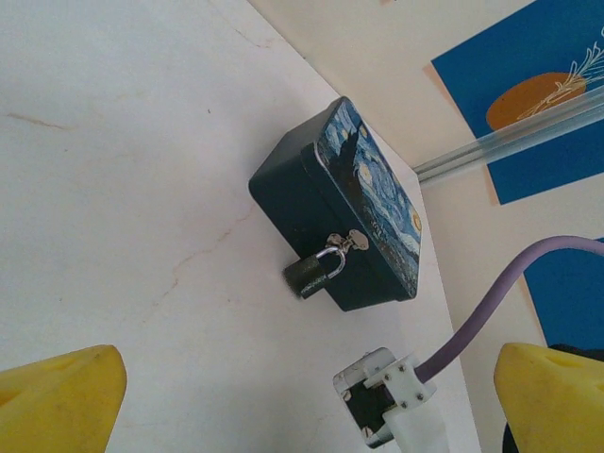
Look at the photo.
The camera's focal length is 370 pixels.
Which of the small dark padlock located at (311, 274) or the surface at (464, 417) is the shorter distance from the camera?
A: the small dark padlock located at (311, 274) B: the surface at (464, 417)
A: the small dark padlock located at (311, 274)
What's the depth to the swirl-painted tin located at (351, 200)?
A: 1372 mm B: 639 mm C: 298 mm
C: 298 mm
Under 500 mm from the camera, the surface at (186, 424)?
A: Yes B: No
A: Yes
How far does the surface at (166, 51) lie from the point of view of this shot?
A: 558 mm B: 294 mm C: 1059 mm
B: 294 mm
